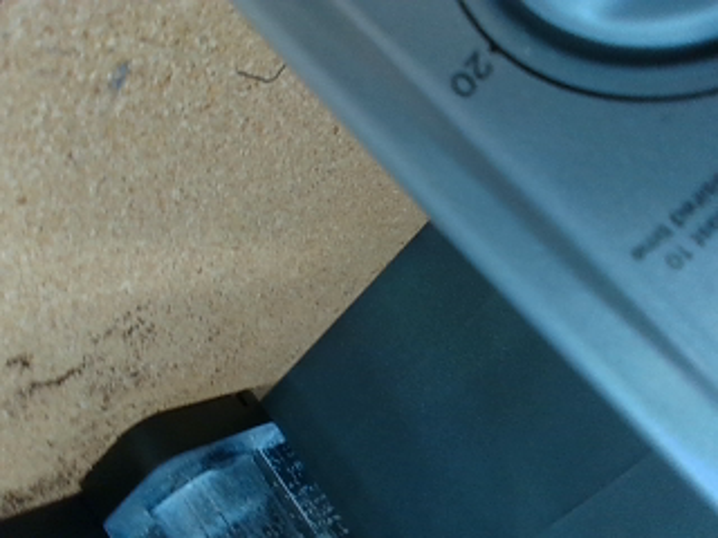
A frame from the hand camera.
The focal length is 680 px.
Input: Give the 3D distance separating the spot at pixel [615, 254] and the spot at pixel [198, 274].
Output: I get 26.6 centimetres.
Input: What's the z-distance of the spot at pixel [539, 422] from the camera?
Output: Roughly 42.2 centimetres from the viewpoint.
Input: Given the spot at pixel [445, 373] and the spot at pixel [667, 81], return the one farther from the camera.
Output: The spot at pixel [445, 373], it's more distant.
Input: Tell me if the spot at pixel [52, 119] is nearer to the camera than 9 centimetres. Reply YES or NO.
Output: NO
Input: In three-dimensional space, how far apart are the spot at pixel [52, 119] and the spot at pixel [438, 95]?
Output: It's about 15.5 centimetres.
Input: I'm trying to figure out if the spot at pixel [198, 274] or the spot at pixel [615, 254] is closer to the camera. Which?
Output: I'd say the spot at pixel [615, 254].
